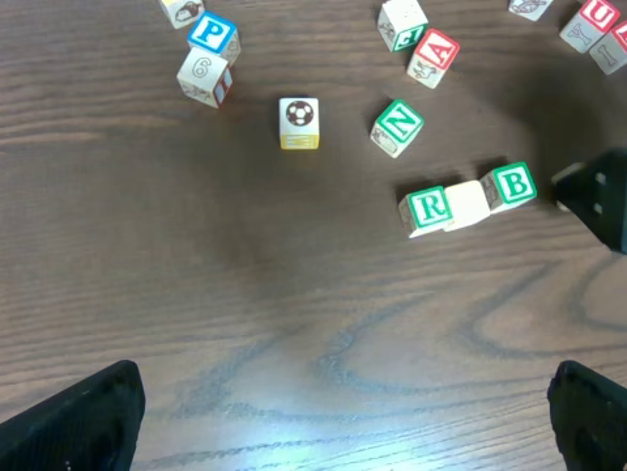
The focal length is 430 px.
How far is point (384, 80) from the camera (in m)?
0.371
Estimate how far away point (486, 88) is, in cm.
38.0
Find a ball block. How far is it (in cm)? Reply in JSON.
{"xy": [204, 77], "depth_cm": 32.3}
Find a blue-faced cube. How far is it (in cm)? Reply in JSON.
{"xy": [213, 37], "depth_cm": 32.9}
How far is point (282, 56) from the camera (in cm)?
36.6
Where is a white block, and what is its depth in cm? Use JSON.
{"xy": [465, 194], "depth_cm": 32.6}
